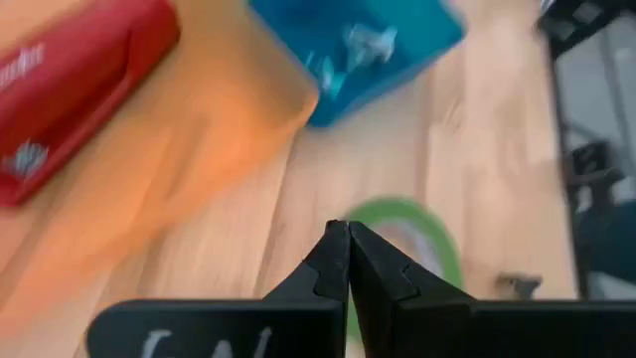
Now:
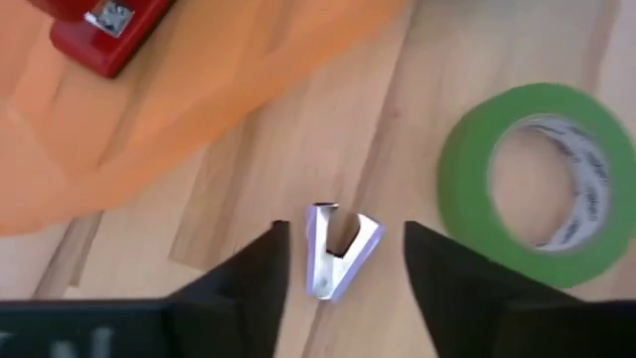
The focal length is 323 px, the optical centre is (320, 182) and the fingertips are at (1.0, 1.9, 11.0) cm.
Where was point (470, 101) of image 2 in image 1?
[342, 207]
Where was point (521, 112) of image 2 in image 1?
[381, 214]
